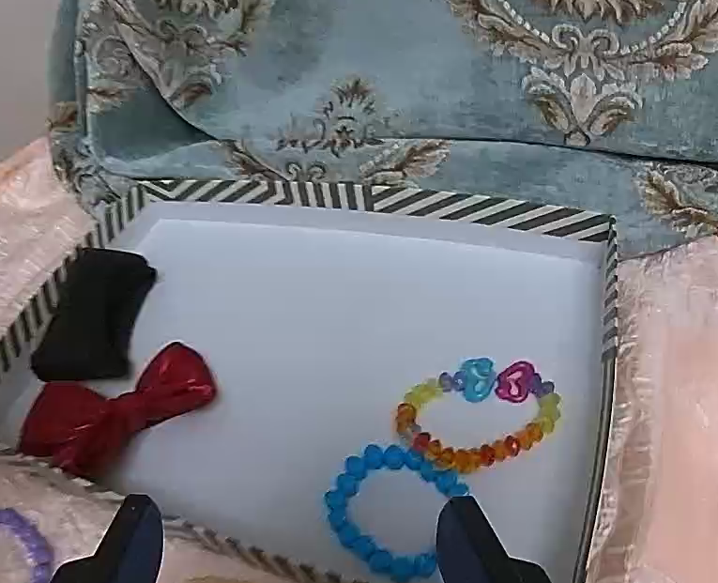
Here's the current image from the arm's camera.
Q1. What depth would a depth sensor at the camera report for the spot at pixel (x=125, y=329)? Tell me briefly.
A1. About 33 cm from the camera.

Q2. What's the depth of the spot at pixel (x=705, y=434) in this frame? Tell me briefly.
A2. Roughly 23 cm.

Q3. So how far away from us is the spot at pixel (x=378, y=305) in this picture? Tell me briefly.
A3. That's 33 cm.

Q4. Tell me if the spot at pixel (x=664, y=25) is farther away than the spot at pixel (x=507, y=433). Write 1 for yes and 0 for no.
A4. 1

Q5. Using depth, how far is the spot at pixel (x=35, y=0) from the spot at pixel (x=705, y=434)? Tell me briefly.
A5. My estimate is 69 cm.

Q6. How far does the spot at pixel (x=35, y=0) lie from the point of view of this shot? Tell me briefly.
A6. Its depth is about 50 cm.

